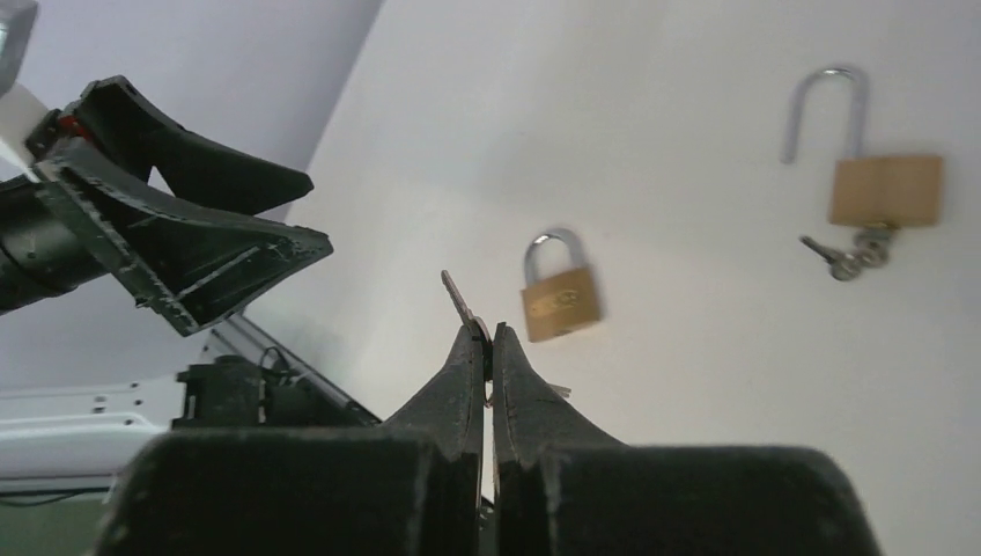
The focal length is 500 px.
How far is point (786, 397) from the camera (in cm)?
33.6
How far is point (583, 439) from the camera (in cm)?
7.1
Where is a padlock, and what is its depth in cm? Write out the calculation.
Pixel: (560, 300)
Edges: (526, 289), (591, 275)
Span in the image = sqrt((591 - 526)**2 + (289 - 275)**2) = 66 px
Physical span ~ 6.2 cm
Depth = focal length * physical span / span in the image = 500 * 6.2 / 66 = 47.0 cm
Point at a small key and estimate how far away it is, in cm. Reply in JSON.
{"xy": [842, 263], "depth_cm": 33.7}
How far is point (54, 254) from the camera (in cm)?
23.8
